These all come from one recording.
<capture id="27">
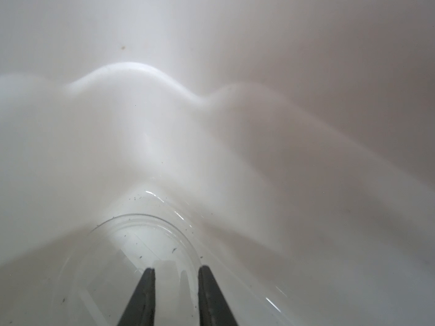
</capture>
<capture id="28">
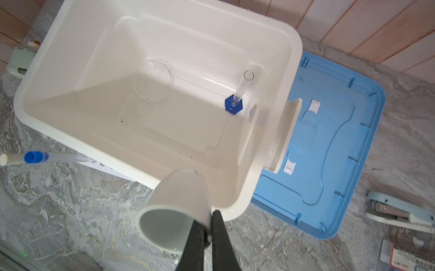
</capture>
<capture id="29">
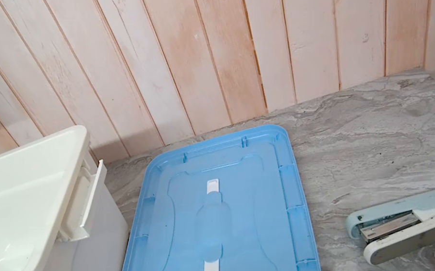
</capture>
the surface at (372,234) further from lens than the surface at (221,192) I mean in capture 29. No
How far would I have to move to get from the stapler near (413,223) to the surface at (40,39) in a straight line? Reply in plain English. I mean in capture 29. The distance separating the stapler near (413,223) and the surface at (40,39) is roughly 0.570 meters.
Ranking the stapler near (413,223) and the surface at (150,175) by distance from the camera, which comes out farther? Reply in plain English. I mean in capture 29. Of the pair the stapler near (413,223) and the surface at (150,175), the one farther out is the surface at (150,175).
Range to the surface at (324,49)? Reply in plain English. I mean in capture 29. The camera's distance to the surface at (324,49) comes out to 0.555 meters.
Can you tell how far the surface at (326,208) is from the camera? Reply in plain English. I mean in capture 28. The camera is separated from the surface at (326,208) by 0.310 meters.
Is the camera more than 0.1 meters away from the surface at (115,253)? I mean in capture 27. Yes
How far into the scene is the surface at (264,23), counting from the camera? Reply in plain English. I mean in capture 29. Along the camera's viewing axis, the surface at (264,23) is 0.530 meters out.
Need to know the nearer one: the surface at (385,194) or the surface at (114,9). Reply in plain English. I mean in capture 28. Of the surface at (385,194) and the surface at (114,9), the shallower in depth is the surface at (114,9).
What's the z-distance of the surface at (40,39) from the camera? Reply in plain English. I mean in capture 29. From where the picture was taken, the surface at (40,39) is about 0.524 meters away.
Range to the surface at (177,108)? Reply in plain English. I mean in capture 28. The z-distance from the camera to the surface at (177,108) is 0.359 meters.
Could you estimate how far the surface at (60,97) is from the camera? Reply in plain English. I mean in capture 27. The surface at (60,97) appears at a camera distance of 0.059 meters.
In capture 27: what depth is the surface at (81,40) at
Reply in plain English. The surface at (81,40) sits 0.054 meters from the camera.
